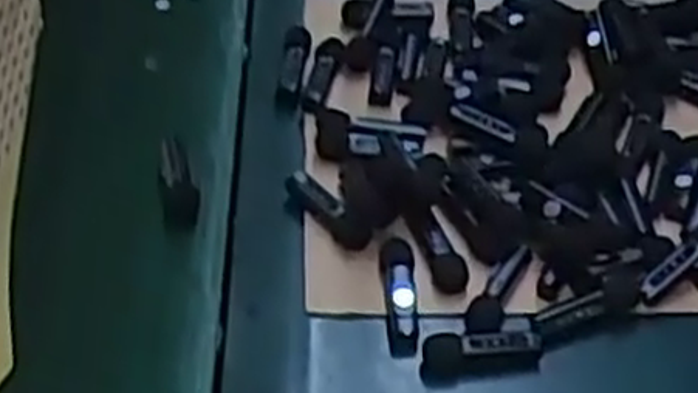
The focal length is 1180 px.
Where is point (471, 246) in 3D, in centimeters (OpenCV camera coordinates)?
(7.1, 2.9, 68.2)

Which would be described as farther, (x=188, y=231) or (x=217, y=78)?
(x=217, y=78)

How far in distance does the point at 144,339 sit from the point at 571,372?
0.781 ft

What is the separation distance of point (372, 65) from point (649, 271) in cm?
23.8

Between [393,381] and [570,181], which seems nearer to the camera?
[393,381]

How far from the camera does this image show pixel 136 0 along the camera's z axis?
0.86m

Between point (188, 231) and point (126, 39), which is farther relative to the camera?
point (126, 39)

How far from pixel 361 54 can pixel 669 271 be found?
0.26 m

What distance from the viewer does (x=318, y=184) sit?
72.1 centimetres

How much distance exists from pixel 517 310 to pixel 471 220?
60 mm

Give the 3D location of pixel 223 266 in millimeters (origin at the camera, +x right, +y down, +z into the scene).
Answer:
(-76, 43, 710)

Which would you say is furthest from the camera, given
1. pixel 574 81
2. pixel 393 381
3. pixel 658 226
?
pixel 574 81

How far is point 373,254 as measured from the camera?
69.7 centimetres

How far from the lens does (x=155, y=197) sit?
723 mm

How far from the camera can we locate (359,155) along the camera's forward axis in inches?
28.84

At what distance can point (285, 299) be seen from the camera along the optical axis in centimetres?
67.3

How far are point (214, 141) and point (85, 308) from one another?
0.536 ft

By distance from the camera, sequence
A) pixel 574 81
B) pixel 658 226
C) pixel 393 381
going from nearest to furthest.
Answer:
pixel 393 381
pixel 658 226
pixel 574 81

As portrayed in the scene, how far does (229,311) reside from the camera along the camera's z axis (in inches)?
27.18

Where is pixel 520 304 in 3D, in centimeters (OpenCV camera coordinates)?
(9.7, 6.1, 66.5)

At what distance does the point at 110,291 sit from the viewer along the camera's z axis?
2.195 ft

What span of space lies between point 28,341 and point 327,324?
16.3 cm

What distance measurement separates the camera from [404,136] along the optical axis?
74.7 centimetres
